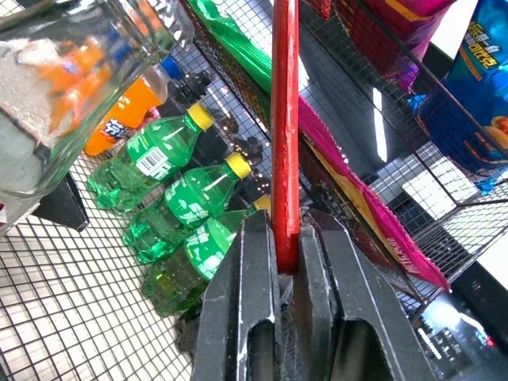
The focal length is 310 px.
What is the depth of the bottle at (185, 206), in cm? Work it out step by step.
True size ~ 15.5 cm
Edges: (135, 248), (243, 160)
Size in the image = sqrt((243 - 135)**2 + (248 - 160)**2) = 139 px
Depth = focal length * true size / size in the image = 310 * 15.5 / 139 = 34.6 cm
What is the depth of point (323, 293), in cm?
6.6
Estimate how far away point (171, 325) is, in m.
0.32
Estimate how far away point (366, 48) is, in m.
0.33
